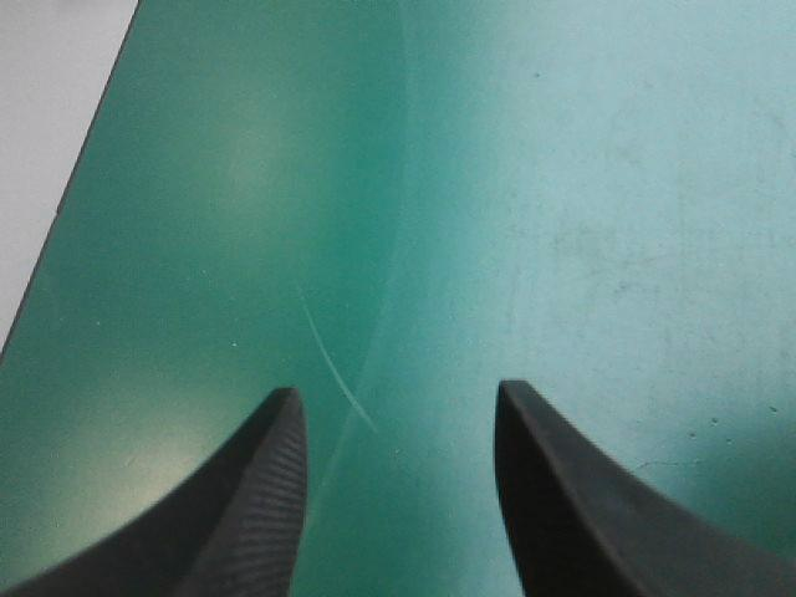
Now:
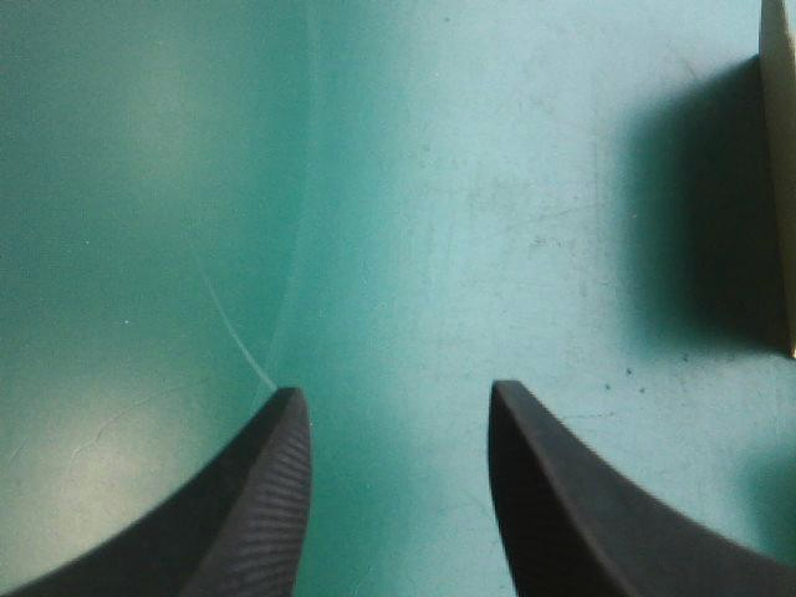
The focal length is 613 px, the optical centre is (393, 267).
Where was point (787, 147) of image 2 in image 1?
out of view
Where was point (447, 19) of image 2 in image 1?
[536, 73]
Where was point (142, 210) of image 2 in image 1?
[251, 243]
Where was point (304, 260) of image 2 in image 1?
[395, 295]
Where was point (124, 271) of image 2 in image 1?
[233, 298]
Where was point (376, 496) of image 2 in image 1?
[457, 526]
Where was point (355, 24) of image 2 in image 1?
[449, 78]
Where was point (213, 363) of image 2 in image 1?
[308, 387]
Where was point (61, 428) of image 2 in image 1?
[172, 438]
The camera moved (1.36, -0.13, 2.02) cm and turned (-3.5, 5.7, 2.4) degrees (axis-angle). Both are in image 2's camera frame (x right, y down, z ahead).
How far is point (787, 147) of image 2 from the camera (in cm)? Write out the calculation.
Same point in image 1: out of view, so can't triangulate
Depth by eye ≈ 30.8 cm
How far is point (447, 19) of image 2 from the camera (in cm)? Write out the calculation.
Same point in image 1: (536, 73)
Lens distortion: small
Corrected for the turn = (536, 73) rotated by (3.5, -5.7, -2.4) degrees = (466, 30)
Disparity in x = 466 − 447 = 19 px
Pixels from centre = 466 − 393 = 73 px
Depth = (focal length × move right − pixels from centre × move ahead) / disparity = (613 × 1.36 − 73 × 2.02) / 19 = (833.68 − 147.46) / 19 = 686.22 / 19 = 36.1 cm
